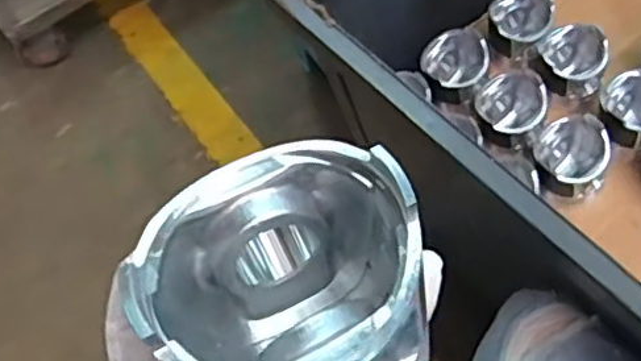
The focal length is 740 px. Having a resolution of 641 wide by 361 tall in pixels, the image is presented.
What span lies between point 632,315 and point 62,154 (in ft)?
4.19

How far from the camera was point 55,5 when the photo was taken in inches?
58.46

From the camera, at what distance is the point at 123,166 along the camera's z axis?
4.931 ft

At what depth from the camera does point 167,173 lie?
1441mm

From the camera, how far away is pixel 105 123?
5.107ft

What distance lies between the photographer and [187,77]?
1534 millimetres

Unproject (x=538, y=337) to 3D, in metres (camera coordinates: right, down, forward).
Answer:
(0.193, 0.138, 0.641)

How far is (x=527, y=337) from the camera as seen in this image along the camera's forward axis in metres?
0.65

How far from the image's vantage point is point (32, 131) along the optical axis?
159.4 cm

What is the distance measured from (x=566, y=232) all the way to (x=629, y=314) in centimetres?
7.4

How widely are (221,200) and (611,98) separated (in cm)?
67.2

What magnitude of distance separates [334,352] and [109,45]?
1525 mm

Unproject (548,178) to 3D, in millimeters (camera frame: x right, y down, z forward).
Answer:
(248, -1, 778)

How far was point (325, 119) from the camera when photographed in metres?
1.38

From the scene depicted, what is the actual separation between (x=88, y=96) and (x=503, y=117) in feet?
3.27

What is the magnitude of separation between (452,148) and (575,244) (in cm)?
12.7

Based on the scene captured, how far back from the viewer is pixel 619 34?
3.210 ft

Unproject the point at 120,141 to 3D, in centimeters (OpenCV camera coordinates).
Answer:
(-37.5, -8.1, 153.0)
